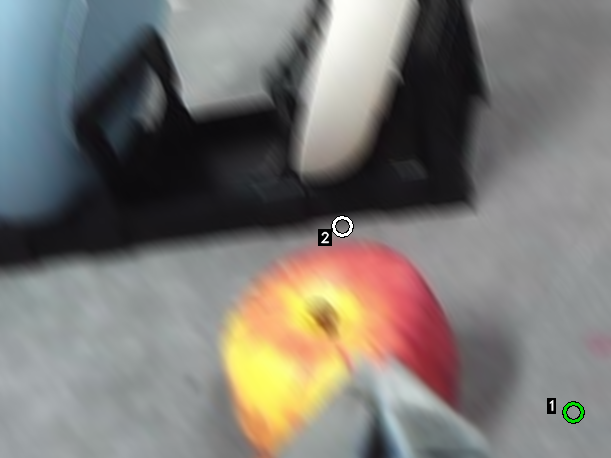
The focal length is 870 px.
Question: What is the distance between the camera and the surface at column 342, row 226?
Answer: 41.4 cm

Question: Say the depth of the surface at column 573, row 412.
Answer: 27.7 cm

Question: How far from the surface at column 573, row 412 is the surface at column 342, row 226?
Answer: 16.5 cm

